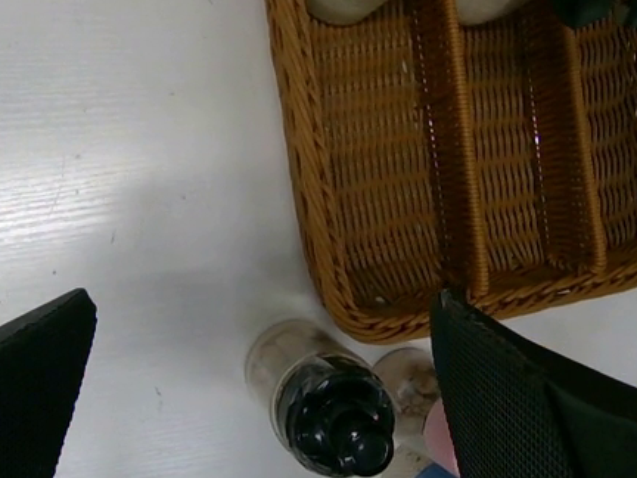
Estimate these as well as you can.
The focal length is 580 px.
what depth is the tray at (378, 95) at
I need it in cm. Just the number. 39.6
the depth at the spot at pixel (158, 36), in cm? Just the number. 35.5
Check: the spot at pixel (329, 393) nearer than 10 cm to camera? No.
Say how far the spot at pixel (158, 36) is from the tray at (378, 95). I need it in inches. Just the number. 5.9
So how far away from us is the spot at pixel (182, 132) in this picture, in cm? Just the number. 36.3
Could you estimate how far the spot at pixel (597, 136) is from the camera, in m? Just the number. 0.452
